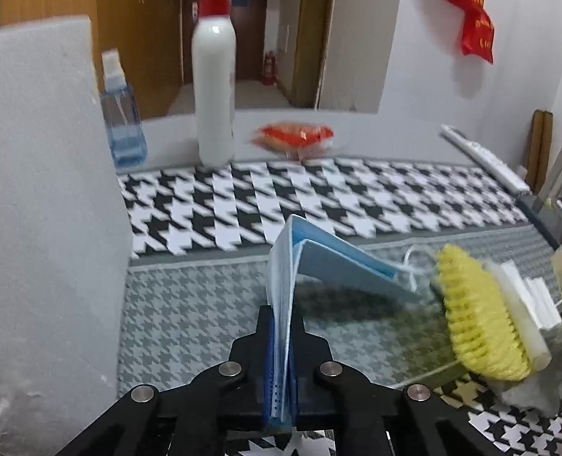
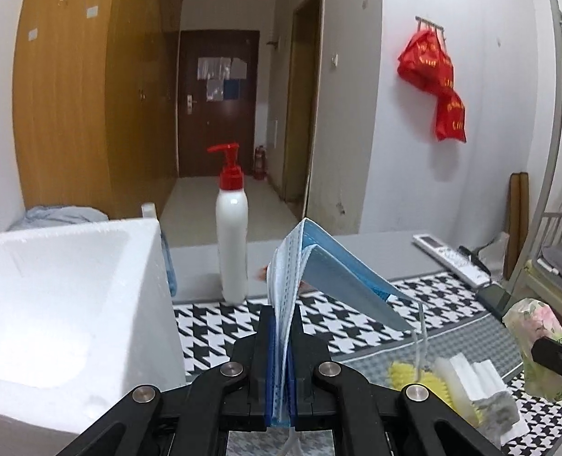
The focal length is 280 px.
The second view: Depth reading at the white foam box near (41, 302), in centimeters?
18.6
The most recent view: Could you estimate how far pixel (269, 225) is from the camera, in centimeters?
242.3
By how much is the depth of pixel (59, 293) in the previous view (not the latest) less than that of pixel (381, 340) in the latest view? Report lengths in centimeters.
22.4
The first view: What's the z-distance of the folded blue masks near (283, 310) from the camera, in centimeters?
9.9
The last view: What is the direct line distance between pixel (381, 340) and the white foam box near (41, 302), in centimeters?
37.2
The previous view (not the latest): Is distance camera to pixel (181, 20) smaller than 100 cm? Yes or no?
No.
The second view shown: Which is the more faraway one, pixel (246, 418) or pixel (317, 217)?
pixel (317, 217)
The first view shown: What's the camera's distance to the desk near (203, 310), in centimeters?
15.8
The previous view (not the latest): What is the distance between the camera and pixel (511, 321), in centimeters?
12.2
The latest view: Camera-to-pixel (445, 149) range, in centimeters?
137.9
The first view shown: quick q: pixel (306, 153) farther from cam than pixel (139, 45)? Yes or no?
No.
